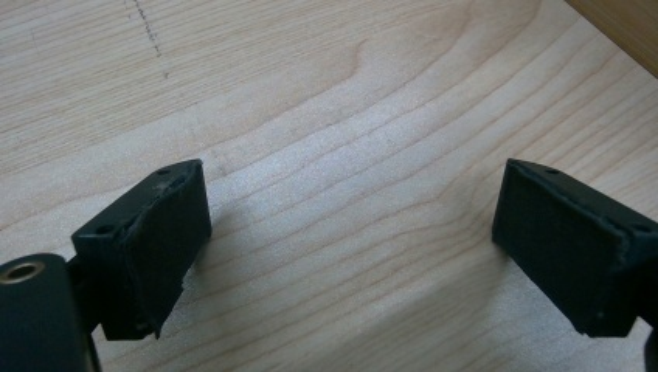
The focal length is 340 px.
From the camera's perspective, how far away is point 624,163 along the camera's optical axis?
10.8 cm

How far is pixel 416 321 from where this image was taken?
0.088m

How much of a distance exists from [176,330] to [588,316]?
91 mm

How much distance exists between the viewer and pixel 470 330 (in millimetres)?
87

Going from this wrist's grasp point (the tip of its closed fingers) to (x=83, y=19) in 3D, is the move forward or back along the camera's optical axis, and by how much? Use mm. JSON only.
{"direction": "forward", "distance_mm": 18}

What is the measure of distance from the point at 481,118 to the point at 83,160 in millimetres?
131

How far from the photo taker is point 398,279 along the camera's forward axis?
0.092 meters

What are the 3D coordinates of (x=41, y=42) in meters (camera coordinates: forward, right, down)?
(0.125, -0.108, -0.054)

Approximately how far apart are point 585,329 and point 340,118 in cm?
8.4

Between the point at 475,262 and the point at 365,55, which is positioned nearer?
the point at 475,262

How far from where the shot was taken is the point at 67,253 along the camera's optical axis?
93 mm

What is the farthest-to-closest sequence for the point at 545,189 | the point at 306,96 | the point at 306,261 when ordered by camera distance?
the point at 306,96
the point at 306,261
the point at 545,189

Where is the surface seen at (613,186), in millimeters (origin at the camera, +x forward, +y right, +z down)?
(104, 90, 0)

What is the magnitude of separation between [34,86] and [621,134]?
20.3 cm

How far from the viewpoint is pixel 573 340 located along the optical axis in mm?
86

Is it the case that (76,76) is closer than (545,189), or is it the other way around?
(545,189)

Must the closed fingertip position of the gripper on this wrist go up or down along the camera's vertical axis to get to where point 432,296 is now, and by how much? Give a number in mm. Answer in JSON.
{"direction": "down", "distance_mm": 23}

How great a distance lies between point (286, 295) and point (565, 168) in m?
0.096

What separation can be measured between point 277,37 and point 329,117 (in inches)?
1.63

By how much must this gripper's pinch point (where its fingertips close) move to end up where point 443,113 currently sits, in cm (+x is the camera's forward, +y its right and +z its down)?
(0.2, 2.9, -3.1)

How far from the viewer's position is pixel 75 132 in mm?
110

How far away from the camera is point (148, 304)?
64 millimetres

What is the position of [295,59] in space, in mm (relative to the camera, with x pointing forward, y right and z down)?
(124, -12, -46)

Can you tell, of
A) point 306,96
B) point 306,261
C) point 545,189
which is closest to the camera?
point 545,189

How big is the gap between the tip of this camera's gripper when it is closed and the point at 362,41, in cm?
6.4

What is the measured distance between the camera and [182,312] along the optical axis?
8.8cm

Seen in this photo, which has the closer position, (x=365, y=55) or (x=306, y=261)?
(x=306, y=261)
